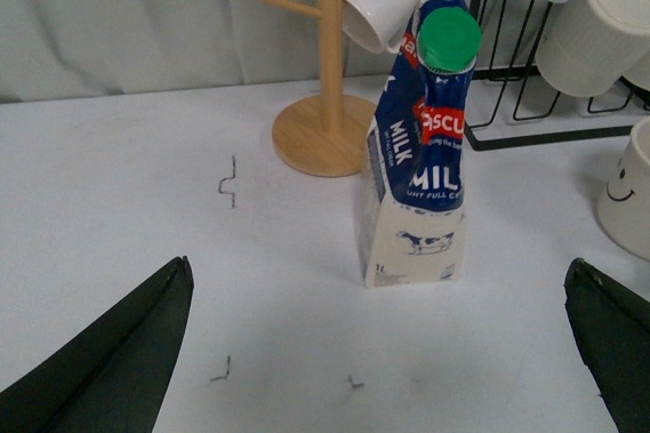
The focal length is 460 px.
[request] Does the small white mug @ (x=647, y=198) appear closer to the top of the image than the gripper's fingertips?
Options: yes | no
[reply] yes
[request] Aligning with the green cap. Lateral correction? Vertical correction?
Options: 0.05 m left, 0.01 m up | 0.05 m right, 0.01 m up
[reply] 0.05 m right, 0.01 m up
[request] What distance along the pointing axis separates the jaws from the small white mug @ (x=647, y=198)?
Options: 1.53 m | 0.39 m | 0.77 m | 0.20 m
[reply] 0.20 m
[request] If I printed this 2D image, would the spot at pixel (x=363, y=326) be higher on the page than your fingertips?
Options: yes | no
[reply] no
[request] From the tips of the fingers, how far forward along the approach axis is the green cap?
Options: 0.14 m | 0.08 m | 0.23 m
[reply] 0.14 m
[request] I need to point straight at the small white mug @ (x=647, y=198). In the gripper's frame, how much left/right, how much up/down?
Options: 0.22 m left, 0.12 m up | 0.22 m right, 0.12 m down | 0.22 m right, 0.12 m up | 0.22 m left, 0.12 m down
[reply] 0.22 m right, 0.12 m down
